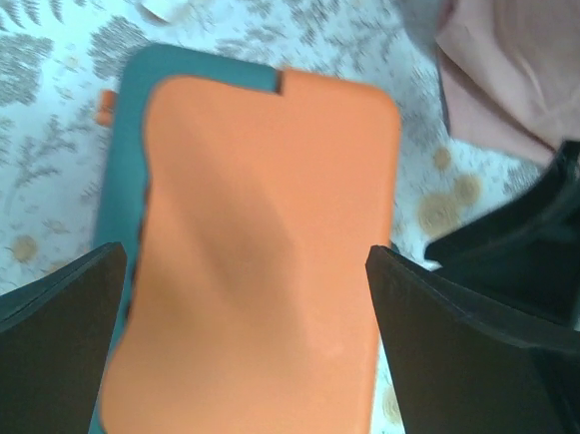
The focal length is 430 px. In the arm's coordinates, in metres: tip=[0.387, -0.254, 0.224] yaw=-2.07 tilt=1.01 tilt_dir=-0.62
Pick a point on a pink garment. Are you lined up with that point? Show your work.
Pink garment: pixel (543, 9)
Spot straight below the gripper: (224, 253)
Offset right in the image ≈ 0.241 m
Offset up in the image ≈ 0.181 m
Image right, in the arm's axes = (cos(yaw), sin(yaw)) = (cos(-2.07), sin(-2.07)) = (-0.479, -0.878)
Image up, in the arm's axes = (-sin(yaw), cos(yaw)) = (0.878, -0.479)
Move = offset right * image right + offset up * image up = 0.241 * (-0.479, -0.878) + 0.181 * (0.878, -0.479) = (0.043, -0.298) m
New position = tip + move = (0.387, -0.254) + (0.043, -0.298) = (0.430, -0.552) m
Distance to move = sqrt(0.043^2 + (-0.298)^2) = 0.301 m
Lined up (within 0.02 m)? 0.301 >= 0.02, so no
